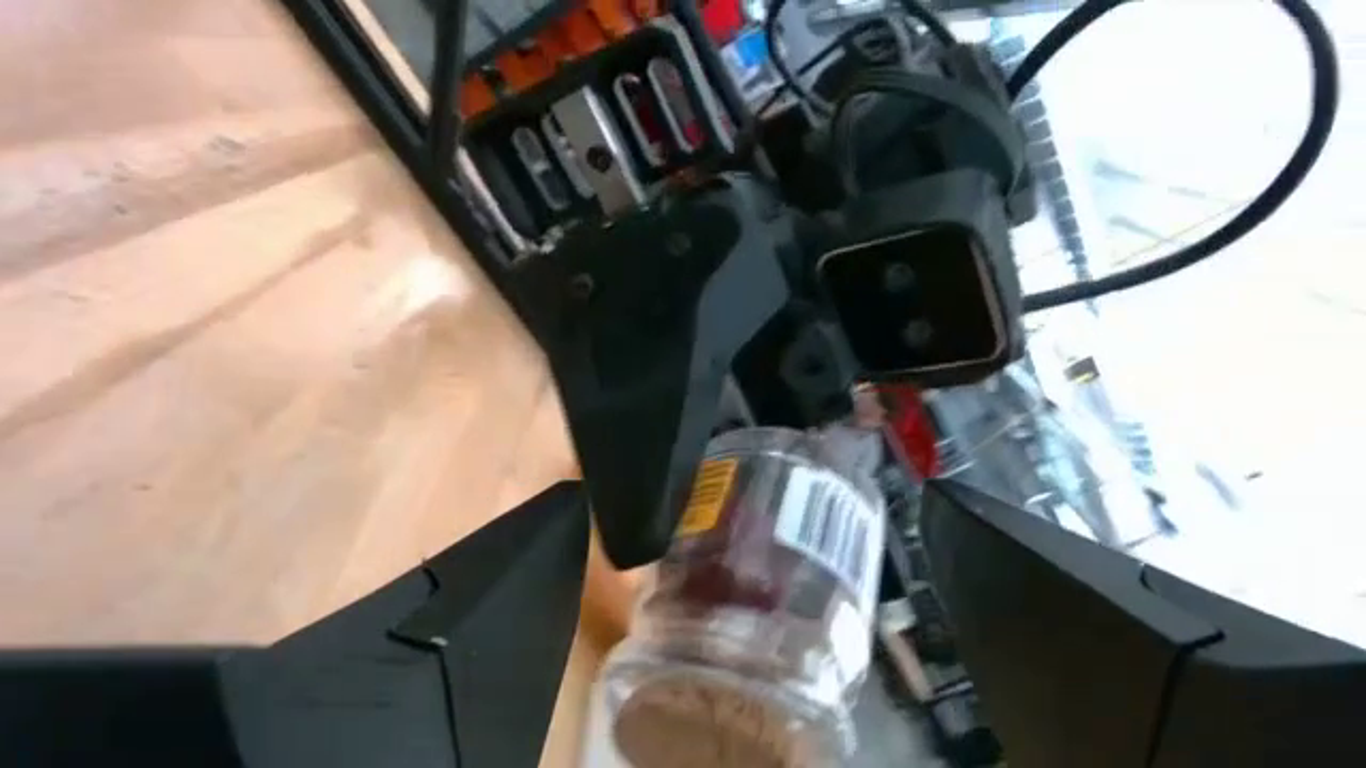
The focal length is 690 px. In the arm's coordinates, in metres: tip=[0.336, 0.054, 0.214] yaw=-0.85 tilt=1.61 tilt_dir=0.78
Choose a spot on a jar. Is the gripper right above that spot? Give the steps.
Jar: at (752, 574)
Going straight down, the gripper lands at: (671, 553)
Error right in the picture ≈ 0.009 m
Error up in the picture ≈ -0.004 m
Picture right, in the arm's axes = (cos(yaw), sin(yaw)) = (cos(-0.85), sin(-0.85)) = (0.660, -0.751)
Picture up, in the arm's axes = (-sin(yaw), cos(yaw)) = (0.751, 0.660)
Move = error right × picture right + error up × picture up = 0.009 × (0.660, -0.751) + (-0.004) × (0.751, 0.660) = (0.003, -0.009) m
Target = tip + move = (0.336, 0.054) + (0.003, -0.009) = (0.339, 0.045) m
Distance to move = √(0.003² + (-0.009)²) = 0.009 m
Lined up (within 0.02 m)? 0.009 < 0.02, so yes
